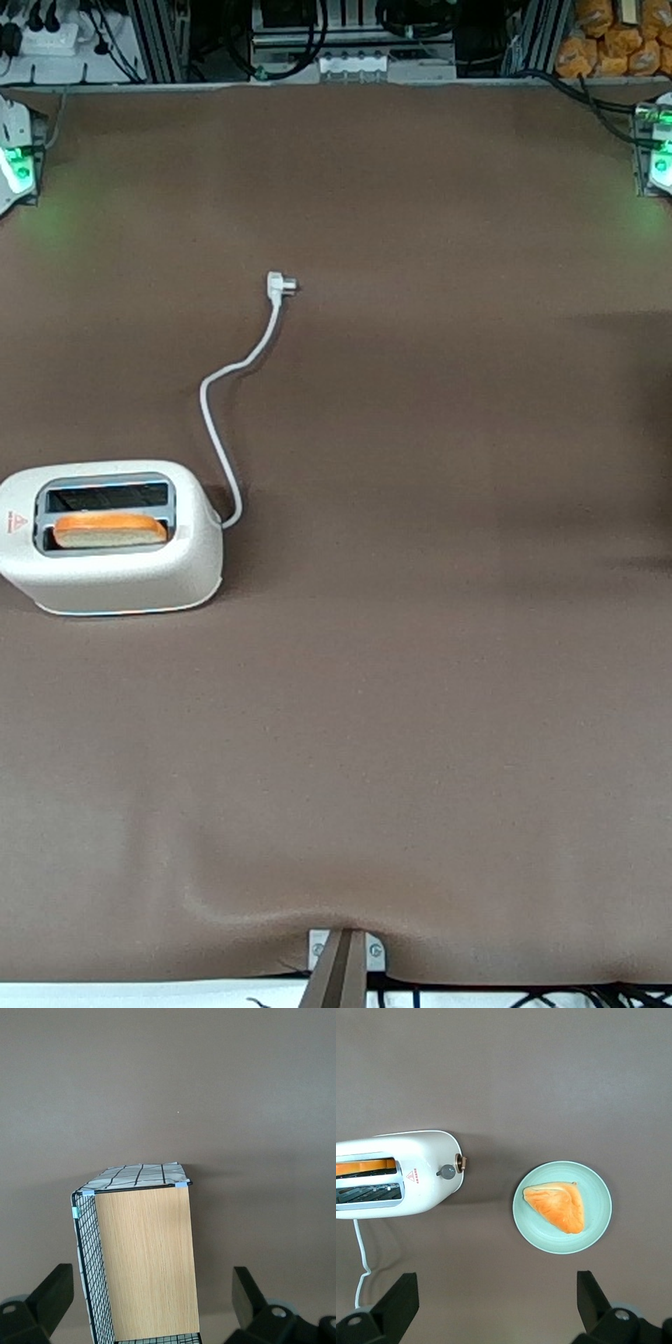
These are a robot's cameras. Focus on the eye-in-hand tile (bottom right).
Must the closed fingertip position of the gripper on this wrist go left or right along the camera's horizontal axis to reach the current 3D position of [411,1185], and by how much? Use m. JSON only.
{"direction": "left", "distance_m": 0.142}

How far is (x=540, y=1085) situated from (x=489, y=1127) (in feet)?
0.428

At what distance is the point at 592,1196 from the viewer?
543 millimetres

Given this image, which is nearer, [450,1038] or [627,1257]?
[450,1038]

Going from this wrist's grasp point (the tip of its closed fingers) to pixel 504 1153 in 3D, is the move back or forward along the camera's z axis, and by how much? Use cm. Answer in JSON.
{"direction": "forward", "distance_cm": 40.3}

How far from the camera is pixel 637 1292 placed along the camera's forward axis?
0.578m

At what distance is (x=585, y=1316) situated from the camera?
12.1 centimetres

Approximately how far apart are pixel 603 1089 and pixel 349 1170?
1.485ft

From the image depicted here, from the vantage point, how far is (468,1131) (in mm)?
560

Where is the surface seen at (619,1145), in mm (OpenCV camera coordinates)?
(228, -60, 523)

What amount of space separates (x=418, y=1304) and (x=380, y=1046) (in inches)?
22.21

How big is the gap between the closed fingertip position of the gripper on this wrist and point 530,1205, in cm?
41.5

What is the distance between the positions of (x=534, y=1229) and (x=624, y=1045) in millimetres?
401

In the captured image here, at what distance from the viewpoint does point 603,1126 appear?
1.706ft

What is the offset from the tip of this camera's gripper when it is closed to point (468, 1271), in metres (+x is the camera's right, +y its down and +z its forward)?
(-0.079, 0.167, 0.469)

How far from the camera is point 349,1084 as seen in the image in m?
0.576

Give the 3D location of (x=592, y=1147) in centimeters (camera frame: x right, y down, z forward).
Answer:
(17.7, -5.8, 53.1)

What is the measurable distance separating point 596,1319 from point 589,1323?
0.038ft

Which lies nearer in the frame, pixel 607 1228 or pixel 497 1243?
pixel 607 1228

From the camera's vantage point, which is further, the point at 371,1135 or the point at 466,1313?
the point at 466,1313

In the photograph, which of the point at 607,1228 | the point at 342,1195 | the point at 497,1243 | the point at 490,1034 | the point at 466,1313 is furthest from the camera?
the point at 466,1313

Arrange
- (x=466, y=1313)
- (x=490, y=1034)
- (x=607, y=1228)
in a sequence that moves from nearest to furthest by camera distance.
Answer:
(x=490, y=1034) → (x=607, y=1228) → (x=466, y=1313)

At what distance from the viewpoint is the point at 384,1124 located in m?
0.582

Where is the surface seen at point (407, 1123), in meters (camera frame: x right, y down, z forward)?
(-0.203, -0.111, 0.574)

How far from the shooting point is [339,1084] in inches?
22.78

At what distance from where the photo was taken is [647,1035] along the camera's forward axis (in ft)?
1.572

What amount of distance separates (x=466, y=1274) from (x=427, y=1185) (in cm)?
29.5
